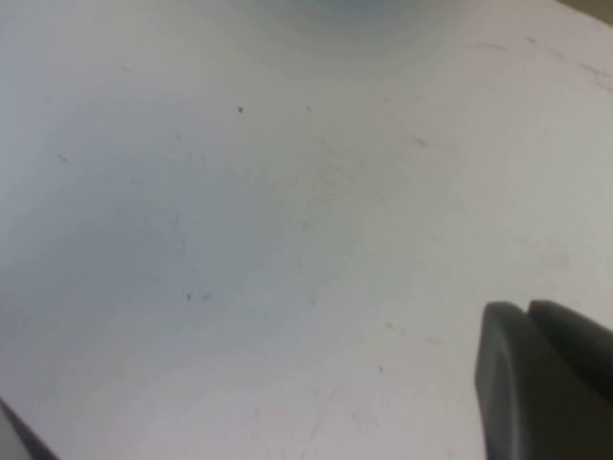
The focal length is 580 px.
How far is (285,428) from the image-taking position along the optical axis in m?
0.370

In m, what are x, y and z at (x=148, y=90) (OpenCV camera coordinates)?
(-0.116, -0.113, 0.449)

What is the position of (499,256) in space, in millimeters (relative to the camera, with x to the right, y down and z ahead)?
(128, 13, 372)

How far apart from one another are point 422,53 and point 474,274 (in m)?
0.163

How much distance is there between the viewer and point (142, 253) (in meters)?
0.416

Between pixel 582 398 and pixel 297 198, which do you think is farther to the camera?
pixel 297 198

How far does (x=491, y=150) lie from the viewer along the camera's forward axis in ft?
1.275

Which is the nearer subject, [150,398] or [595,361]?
[595,361]

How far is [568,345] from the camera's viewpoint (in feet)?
0.316

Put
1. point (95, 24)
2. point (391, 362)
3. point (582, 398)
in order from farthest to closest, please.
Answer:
point (95, 24) → point (391, 362) → point (582, 398)

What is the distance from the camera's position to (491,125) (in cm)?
39.3

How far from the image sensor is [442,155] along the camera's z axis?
0.395m

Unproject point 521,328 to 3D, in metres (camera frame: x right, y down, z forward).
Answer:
(0.039, 0.016, 0.102)

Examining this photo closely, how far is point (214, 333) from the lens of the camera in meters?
0.393

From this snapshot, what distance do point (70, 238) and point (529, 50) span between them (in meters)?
0.351

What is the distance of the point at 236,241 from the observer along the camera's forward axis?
0.406 meters

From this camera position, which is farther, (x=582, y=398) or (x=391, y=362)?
(x=391, y=362)

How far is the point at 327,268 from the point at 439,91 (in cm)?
14.7

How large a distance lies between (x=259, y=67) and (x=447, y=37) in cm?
13.8

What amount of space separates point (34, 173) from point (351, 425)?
301 millimetres

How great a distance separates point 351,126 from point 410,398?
0.189 m

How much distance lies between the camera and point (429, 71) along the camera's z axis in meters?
0.410

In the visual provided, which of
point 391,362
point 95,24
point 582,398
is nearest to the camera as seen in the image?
point 582,398
